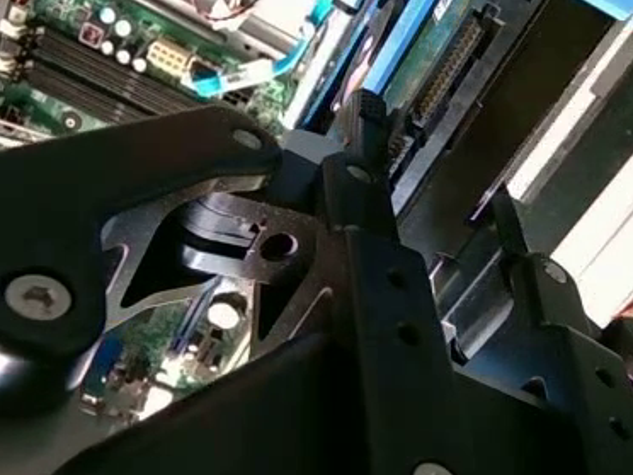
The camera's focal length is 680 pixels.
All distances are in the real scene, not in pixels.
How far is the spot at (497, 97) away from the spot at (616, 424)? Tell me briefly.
Just about 7.3 cm.
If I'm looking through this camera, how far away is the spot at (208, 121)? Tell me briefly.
I'd estimate 11.1 cm.
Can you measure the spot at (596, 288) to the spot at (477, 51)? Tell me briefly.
Estimated: 36.4 cm.
